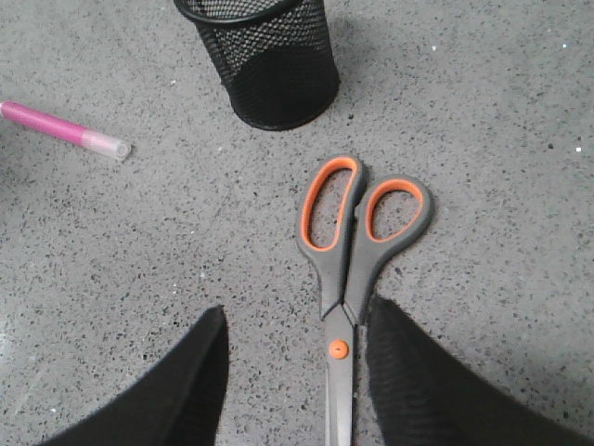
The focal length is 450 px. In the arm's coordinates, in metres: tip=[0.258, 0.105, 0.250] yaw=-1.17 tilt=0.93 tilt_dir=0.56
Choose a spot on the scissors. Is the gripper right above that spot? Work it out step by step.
Scissors: at (349, 264)
Going straight down, the gripper lands at: (360, 412)
Error right in the image ≈ 0.003 m
Error up in the image ≈ 0.076 m
Image right, in the arm's axes = (cos(yaw), sin(yaw)) = (cos(-1.17), sin(-1.17)) = (0.390, -0.921)
Image up, in the arm's axes = (-sin(yaw), cos(yaw)) = (0.921, 0.390)
Move = error right × image right + error up × image up = 0.003 × (0.390, -0.921) + 0.076 × (0.921, 0.390) = (0.071, 0.027) m
New position = tip + move = (0.258, 0.105) + (0.071, 0.027) = (0.329, 0.132) m
Length of the move = √(0.071² + 0.027²) = 0.076 m
Lined up (within 0.02 m)? 0.076 ≥ 0.02, so no
